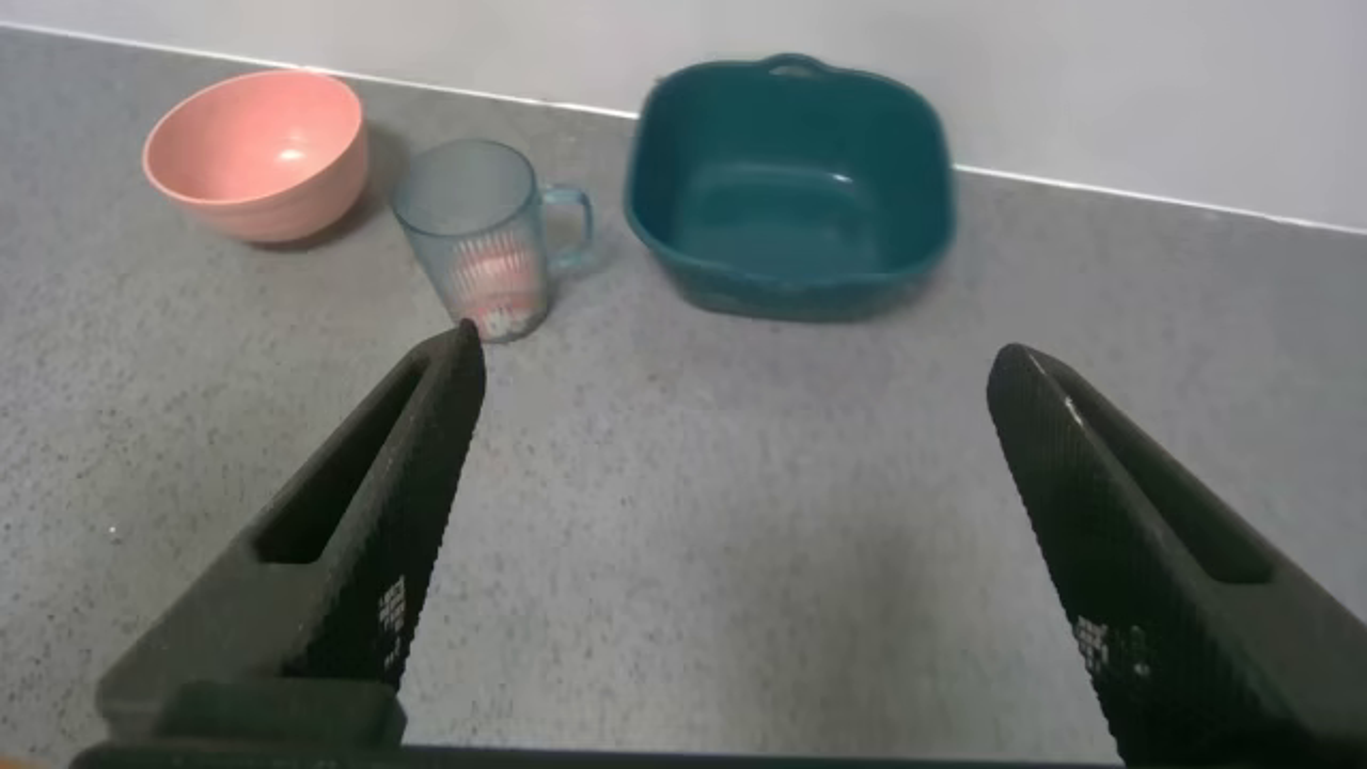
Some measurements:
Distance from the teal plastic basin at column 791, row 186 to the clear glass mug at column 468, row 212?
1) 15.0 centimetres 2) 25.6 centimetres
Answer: 2
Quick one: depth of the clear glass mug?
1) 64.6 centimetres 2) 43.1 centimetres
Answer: 2
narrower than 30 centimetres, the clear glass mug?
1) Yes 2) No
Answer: 1
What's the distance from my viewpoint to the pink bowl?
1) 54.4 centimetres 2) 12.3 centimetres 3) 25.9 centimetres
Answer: 1
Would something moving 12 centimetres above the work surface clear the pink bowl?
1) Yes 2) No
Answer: 1
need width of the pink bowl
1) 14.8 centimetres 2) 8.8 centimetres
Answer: 1
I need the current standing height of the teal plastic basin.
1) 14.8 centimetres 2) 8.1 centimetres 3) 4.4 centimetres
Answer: 2
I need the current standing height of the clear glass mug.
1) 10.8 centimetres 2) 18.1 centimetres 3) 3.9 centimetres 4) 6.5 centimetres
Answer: 1
